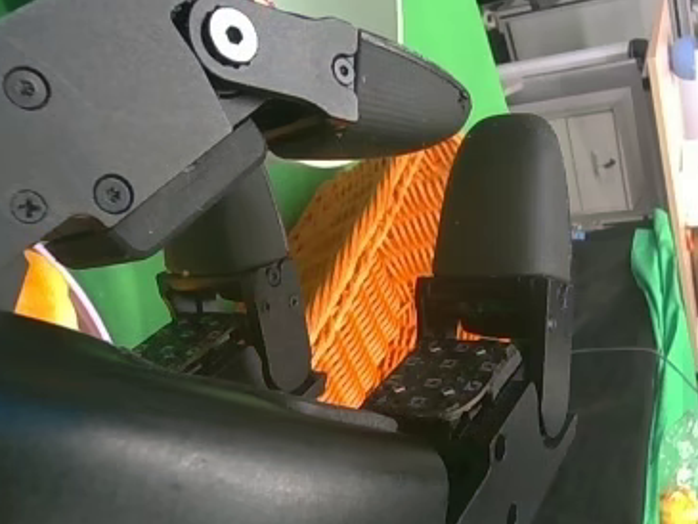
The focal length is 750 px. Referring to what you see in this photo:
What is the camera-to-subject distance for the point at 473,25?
2.573ft

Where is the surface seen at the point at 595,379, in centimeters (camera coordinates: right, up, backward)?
(39.3, -18.8, -114.1)

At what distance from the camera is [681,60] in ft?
7.42

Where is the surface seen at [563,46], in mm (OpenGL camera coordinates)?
(782, 789, -2658)

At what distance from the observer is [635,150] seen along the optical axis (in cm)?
239.4

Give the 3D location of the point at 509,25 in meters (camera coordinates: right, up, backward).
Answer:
(0.599, 0.881, -2.738)

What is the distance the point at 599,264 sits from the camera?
134.7 centimetres

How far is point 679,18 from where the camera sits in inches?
98.48

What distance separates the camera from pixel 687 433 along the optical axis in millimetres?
1039

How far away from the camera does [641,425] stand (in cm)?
104.4

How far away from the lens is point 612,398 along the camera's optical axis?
3.615 feet

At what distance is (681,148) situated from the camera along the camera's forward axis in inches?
92.14
